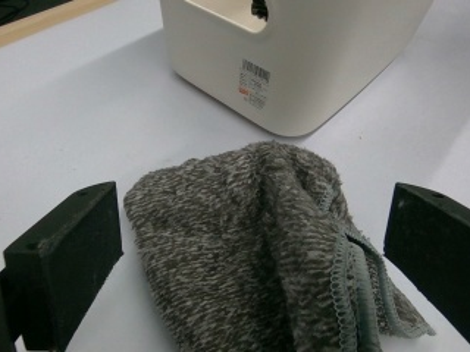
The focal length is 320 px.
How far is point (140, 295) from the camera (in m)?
0.19
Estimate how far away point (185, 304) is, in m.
0.16
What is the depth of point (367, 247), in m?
0.17
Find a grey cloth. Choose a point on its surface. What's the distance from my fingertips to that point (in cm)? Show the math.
Where the fingertips would meet: at (252, 197), depth ≈ 11.4 cm
Grey cloth: at (259, 242), depth ≈ 17.1 cm
Forward = object depth - fingertip depth = 17.1 - 11.4 = 5.7 cm
Right of the fingertips ≈ 0.9 cm
Down from the fingertips ≈ 2.8 cm
Distance = √(forward² + right² + down²) = √(5.7² + 0.9² + 2.8²) = 6.4 cm
